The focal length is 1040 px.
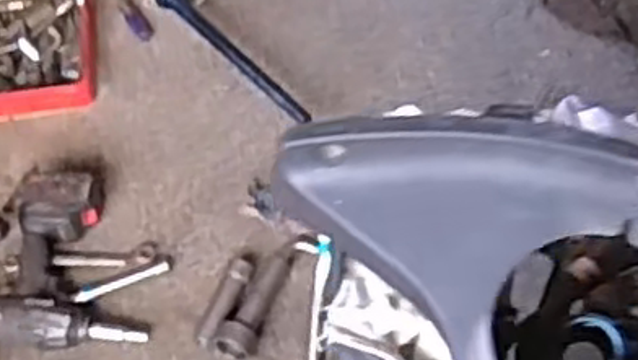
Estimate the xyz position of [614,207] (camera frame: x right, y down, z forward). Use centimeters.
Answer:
(13.3, 1.2, 46.5)

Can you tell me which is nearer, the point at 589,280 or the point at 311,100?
the point at 589,280

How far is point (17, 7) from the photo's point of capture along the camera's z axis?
1743mm

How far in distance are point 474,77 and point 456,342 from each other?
1204 millimetres

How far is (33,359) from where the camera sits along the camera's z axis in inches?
55.93

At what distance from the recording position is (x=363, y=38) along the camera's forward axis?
66.31 inches

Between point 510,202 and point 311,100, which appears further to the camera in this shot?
point 311,100

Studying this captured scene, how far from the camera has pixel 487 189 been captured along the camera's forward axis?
47.2 cm

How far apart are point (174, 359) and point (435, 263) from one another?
3.305ft

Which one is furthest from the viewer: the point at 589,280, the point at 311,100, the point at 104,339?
the point at 311,100

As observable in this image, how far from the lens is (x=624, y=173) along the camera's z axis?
0.464 m

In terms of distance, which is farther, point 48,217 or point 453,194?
point 48,217

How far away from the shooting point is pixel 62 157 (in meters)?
1.609

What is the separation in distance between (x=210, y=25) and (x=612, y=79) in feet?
2.083

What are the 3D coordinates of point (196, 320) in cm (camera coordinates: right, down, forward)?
(-17.2, 19.6, 145.9)

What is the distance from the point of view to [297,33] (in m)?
1.710

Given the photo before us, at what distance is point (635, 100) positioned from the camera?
1.584 meters

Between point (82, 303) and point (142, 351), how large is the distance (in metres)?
0.115

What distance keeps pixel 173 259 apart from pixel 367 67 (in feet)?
1.434

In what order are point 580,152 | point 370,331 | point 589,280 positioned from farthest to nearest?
1. point 589,280
2. point 370,331
3. point 580,152

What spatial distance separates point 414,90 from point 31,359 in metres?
0.698

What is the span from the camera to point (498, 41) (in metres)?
1.672

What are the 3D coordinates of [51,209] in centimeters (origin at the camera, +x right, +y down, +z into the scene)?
(-38.2, 4.2, 149.3)
